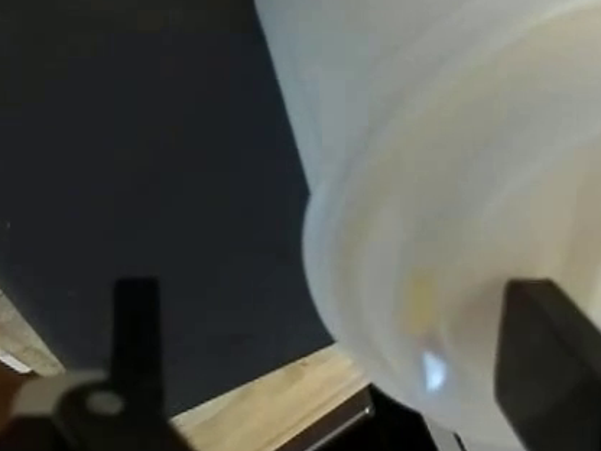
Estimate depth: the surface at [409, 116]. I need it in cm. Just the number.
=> 16.0
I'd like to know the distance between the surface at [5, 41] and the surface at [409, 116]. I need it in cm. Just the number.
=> 12.6
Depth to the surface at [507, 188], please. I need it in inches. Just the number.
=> 6.3
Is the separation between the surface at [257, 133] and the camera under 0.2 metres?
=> No.
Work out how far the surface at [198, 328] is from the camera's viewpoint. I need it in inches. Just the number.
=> 12.6
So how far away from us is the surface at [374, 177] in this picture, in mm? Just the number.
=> 164
